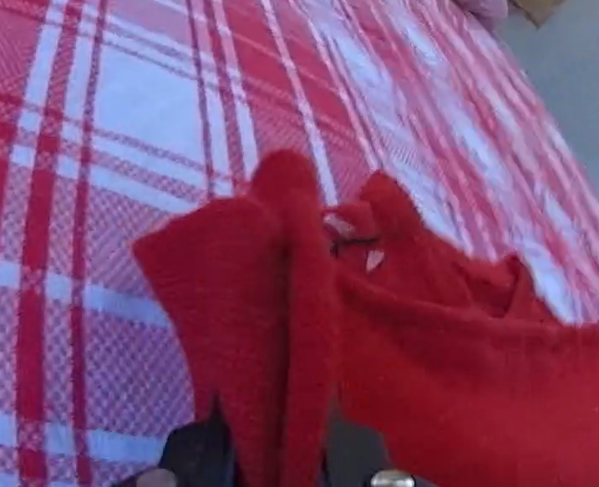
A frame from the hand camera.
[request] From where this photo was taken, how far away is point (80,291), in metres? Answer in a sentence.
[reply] Point (80,291) lies at roughly 0.124 m from the camera.
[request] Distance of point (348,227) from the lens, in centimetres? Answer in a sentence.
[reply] Point (348,227) appears at a camera distance of 19.6 cm.
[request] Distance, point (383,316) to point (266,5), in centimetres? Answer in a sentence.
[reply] Measured in 3D, the distance from point (383,316) to point (266,5) is 23.1 cm.
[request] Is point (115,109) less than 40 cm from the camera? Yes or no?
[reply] yes
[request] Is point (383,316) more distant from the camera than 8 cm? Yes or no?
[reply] yes
